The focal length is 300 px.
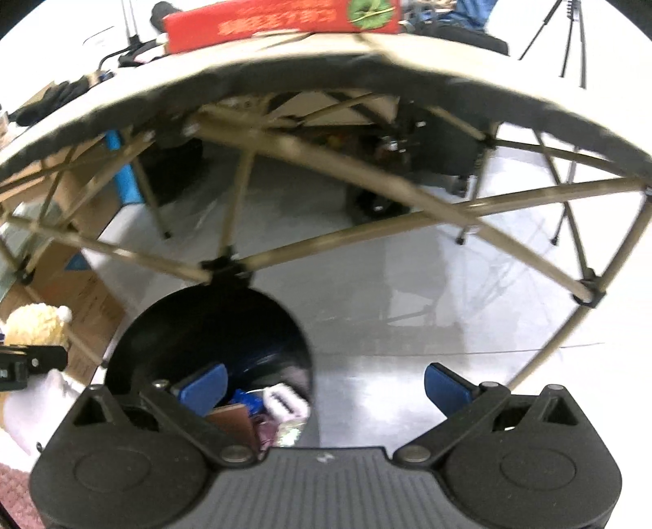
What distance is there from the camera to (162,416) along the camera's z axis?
0.067m

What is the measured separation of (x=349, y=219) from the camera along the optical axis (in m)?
0.807

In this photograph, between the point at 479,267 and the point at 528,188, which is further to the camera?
the point at 528,188

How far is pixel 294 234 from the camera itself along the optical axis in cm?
77.5

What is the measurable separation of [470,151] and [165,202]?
99.8 centimetres

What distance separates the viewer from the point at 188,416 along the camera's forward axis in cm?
6.8

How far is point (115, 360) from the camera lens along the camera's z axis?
0.250m

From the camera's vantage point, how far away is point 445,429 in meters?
0.065

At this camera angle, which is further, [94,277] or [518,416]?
[94,277]

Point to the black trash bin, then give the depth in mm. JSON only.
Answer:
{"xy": [162, 325], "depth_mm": 303}

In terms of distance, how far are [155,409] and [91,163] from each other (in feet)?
3.442

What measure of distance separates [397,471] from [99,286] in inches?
27.70

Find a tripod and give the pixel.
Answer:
(571, 41)

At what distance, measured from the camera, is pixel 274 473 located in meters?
0.050

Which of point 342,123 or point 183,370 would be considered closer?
point 183,370

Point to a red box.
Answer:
(281, 20)

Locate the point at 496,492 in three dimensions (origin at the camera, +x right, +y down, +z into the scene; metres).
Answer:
(0.031, 0.036, 0.040)

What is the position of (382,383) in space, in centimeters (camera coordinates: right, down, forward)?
(9.7, 16.0, 52.0)

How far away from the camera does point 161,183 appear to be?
85.3cm

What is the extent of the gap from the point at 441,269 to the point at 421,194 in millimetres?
548
